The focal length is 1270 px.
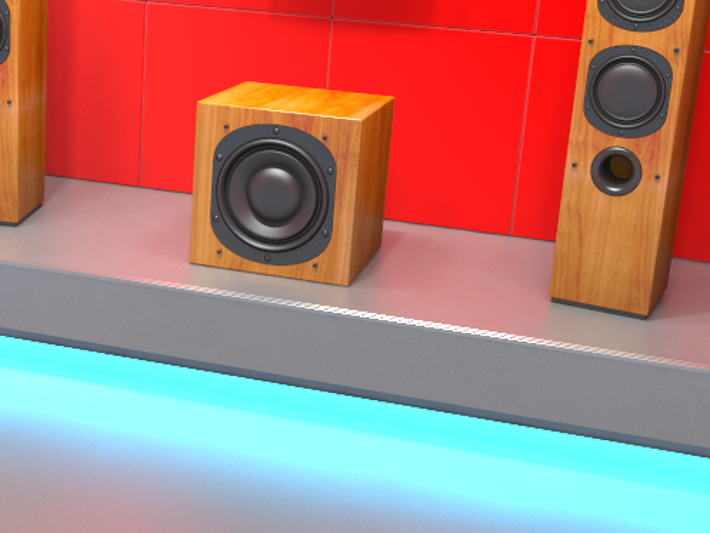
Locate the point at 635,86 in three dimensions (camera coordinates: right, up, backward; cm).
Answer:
(55, 35, -254)

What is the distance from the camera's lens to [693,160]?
308 centimetres

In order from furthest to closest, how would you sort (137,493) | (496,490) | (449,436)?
(449,436) > (496,490) > (137,493)

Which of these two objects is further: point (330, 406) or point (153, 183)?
point (153, 183)

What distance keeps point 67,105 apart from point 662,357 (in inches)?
69.6

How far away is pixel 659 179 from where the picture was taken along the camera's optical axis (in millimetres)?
2571

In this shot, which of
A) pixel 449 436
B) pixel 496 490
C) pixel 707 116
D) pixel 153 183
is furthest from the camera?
pixel 153 183

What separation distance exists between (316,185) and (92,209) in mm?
758

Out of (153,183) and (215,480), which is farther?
(153,183)

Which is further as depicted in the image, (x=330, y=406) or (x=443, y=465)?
(x=330, y=406)

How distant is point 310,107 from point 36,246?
69 cm

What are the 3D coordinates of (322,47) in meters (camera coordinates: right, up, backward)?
(-0.08, 0.55, -3.20)

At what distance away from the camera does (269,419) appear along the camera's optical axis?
262 cm

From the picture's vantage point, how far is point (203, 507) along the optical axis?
7.28ft

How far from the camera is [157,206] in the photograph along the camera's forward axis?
3.23 meters

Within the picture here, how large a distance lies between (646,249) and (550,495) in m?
0.55

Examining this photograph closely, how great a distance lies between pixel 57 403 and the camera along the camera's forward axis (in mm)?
2591

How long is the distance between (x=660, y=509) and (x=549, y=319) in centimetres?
43

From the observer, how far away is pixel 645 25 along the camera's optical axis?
8.23ft

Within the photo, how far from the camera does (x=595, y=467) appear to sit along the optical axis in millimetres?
2539

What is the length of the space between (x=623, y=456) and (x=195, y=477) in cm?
88

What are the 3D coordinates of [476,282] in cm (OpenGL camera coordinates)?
(26, -3, -281)

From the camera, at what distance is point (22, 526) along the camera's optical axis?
2.09 meters
